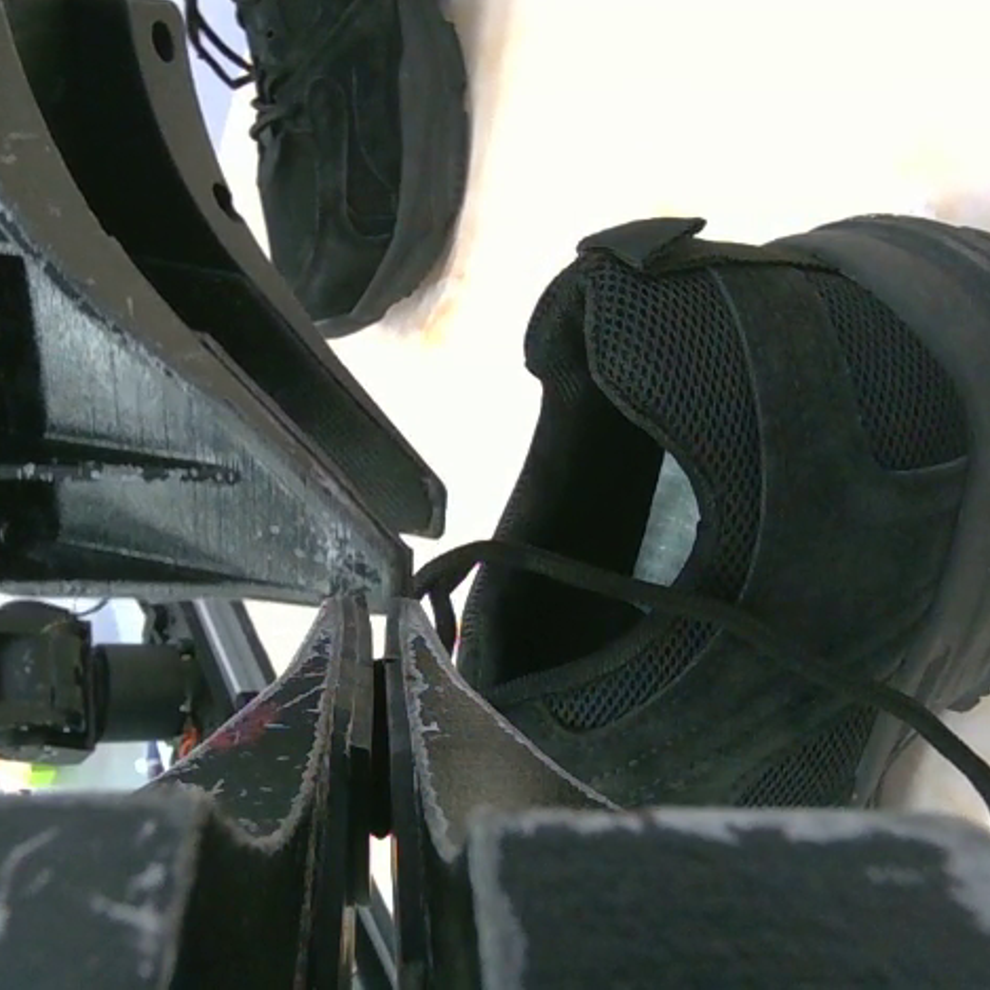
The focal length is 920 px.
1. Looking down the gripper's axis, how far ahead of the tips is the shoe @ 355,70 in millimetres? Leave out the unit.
298
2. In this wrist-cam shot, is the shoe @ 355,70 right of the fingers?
No.
